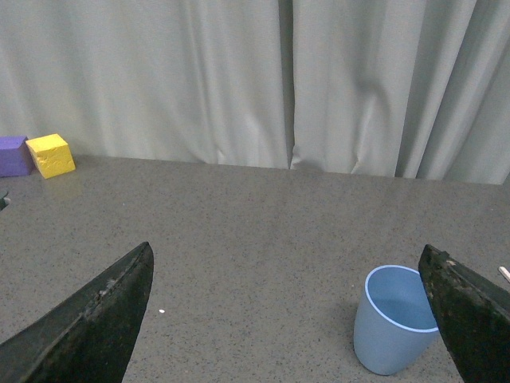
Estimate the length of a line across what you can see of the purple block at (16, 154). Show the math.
True size ≈ 7.8 cm
Opposite edges: (16, 136), (18, 175)
Size in pixels = sqrt((18 - 16)^2 + (175 - 136)^2) = 39 px
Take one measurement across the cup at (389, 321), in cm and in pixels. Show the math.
True size ≈ 9.8 cm
Opposite edges: (373, 271), (405, 367)
Size in pixels = sqrt((405 - 373)^2 + (367 - 271)^2) = 101 px
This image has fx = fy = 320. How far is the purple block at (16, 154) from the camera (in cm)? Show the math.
Depth = focal length * true size / size in pixels = 320 * 7.8 / 39 = 64.0 cm
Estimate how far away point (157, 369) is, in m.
0.328
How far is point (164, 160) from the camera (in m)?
0.719
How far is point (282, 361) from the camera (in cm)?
34.0
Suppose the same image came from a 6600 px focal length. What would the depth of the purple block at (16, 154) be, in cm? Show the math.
Depth = focal length * true size / size in pixels = 6600 * 7.8 / 39 = 1320.0 cm
